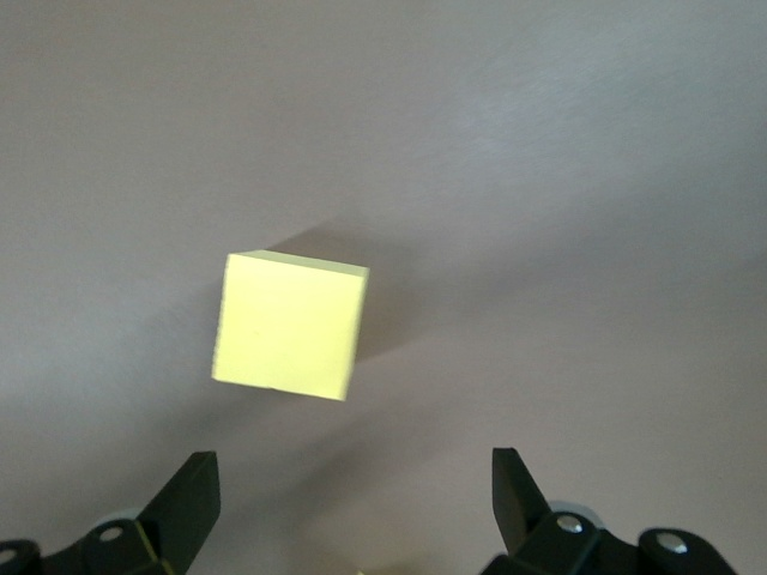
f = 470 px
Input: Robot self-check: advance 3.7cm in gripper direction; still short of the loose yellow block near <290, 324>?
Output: Yes
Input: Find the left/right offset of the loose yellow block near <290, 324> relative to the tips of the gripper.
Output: Looks like 3.2cm left.
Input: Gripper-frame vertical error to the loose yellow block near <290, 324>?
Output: A correction of 3.8cm up.
